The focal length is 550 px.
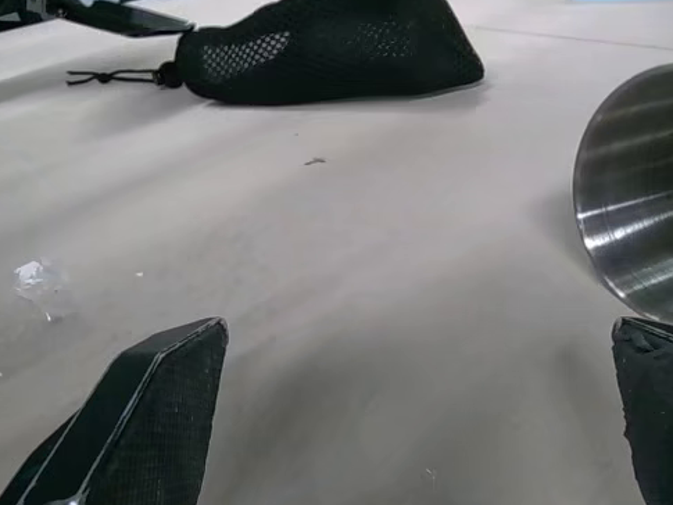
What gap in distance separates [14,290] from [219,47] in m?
0.18

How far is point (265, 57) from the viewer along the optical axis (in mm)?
290

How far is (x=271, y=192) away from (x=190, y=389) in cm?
13.5

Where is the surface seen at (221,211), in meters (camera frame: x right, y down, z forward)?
(-0.042, -0.015, 0.204)

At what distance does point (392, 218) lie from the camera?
0.18 metres

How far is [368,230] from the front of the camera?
180 millimetres

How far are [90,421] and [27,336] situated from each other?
0.11 metres

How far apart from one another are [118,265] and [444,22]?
19.4 centimetres

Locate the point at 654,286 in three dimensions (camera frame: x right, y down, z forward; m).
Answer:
(0.081, 0.009, 0.135)

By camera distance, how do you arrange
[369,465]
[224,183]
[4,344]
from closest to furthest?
[369,465] → [4,344] → [224,183]

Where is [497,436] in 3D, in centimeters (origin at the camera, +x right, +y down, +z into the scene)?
(3.3, 3.7, 10.8)

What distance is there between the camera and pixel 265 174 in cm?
22.6

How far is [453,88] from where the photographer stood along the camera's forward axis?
0.28 m

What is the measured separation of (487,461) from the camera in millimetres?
104

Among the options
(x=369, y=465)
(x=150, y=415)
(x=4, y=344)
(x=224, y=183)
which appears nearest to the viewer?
(x=150, y=415)

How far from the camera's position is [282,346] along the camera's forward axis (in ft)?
0.46

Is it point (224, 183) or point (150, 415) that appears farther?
point (224, 183)

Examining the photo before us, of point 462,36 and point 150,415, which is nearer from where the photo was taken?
point 150,415

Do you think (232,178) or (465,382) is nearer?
(465,382)

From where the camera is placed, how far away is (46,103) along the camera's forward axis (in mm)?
361

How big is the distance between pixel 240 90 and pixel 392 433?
0.24 meters

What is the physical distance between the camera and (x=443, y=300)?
0.14m

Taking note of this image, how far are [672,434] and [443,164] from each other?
151 mm
